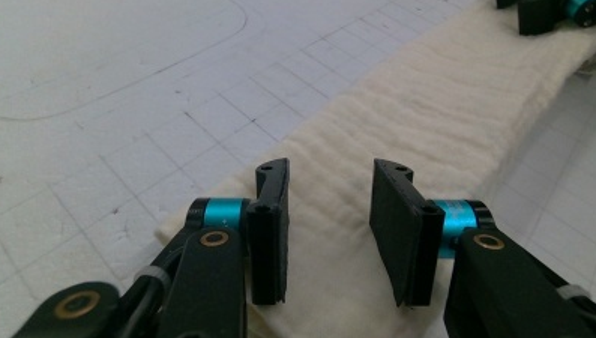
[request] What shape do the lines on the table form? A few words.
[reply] A grid of squares, plus a curve
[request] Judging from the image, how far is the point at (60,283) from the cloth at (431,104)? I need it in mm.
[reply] 177 mm.
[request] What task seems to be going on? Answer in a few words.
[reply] Handling or folding a cloth
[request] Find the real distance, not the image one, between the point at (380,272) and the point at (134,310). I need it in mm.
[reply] 65 mm.
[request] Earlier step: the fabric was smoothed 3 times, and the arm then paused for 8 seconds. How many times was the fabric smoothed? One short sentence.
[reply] The fabric was smoothed 3 times.
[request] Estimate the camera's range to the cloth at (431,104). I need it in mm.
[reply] 173 mm.
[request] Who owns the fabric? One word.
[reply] Unknown
